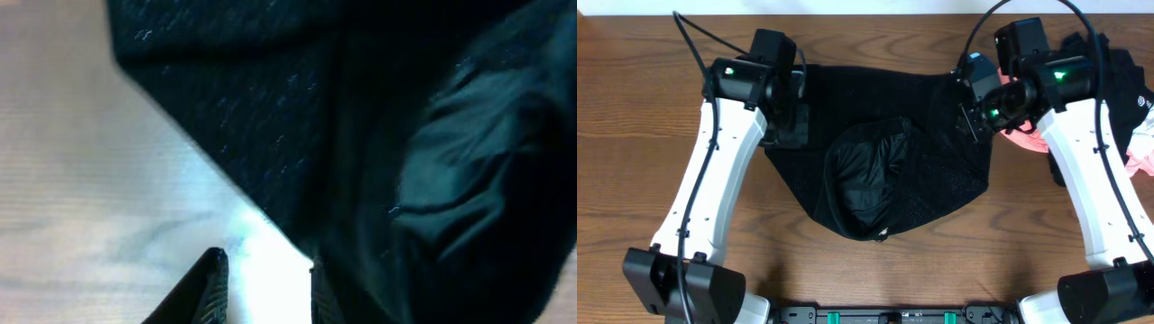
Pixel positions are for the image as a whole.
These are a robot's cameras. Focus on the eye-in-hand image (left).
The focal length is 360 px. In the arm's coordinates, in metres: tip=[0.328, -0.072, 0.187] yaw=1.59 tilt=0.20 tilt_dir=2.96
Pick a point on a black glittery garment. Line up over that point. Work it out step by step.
Black glittery garment: at (269, 70)
Spot straight below the gripper: (250, 118)
Offset right in the picture ≈ 0.014 m
Offset up in the picture ≈ 0.036 m
Picture right, in the arm's axes = (cos(yaw), sin(yaw)) = (cos(1.59), sin(1.59)) = (-0.019, 1.000)
Picture up, in the arm's axes = (-sin(yaw), cos(yaw)) = (-1.000, -0.019)
Move = offset right × picture right + offset up × picture up = 0.014 × (-0.019, 1.000) + 0.036 × (-1.000, -0.019) = (-0.036, 0.013) m
Target = tip + move = (0.328, -0.072) + (-0.036, 0.013) = (0.292, -0.059) m
Length of the move = √((-0.036)² + 0.013²) = 0.038 m
Lined up before moving (within 0.02 m)? 0.038 ≥ 0.02, so no
